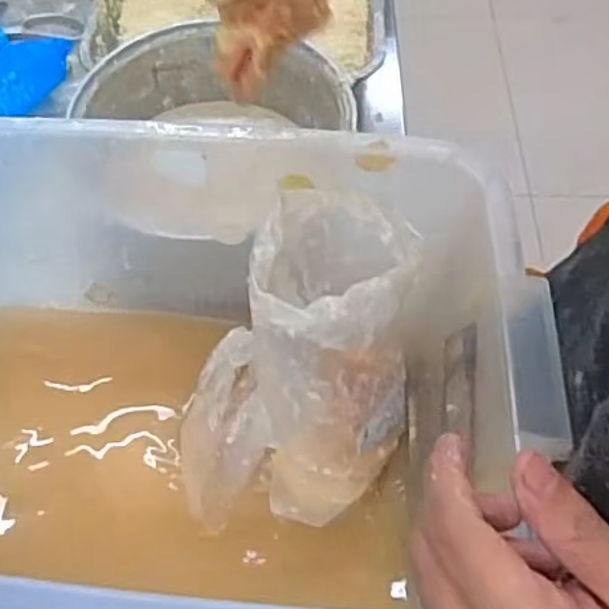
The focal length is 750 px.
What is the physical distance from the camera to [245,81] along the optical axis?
415 mm

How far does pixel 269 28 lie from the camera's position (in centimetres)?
39.9

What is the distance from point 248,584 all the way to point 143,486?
0.106 meters

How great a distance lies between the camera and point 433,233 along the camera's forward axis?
0.470m

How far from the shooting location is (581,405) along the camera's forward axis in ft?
1.129

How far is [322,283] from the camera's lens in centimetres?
51.4

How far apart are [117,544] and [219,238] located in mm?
231

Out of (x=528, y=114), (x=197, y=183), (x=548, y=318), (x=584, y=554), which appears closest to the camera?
(x=584, y=554)

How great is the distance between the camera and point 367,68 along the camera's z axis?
72.7cm

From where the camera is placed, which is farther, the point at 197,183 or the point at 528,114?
the point at 528,114

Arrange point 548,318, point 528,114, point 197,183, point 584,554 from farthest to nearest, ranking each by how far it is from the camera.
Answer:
point 528,114, point 197,183, point 548,318, point 584,554

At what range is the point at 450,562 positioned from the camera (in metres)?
0.275

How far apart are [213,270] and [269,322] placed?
0.167m

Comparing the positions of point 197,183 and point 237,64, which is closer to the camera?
point 237,64

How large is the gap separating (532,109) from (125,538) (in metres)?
0.813

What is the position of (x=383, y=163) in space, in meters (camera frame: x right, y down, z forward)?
(0.045, -0.085, 0.452)

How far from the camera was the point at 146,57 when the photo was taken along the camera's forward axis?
0.641 metres

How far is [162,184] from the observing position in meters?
0.484

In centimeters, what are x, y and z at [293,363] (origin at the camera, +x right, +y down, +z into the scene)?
(-0.8, 3.2, 42.2)

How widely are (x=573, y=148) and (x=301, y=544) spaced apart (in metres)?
0.784

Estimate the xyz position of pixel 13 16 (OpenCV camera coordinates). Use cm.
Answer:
(-33.2, -33.0, 79.8)

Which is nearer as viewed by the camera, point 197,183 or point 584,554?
point 584,554
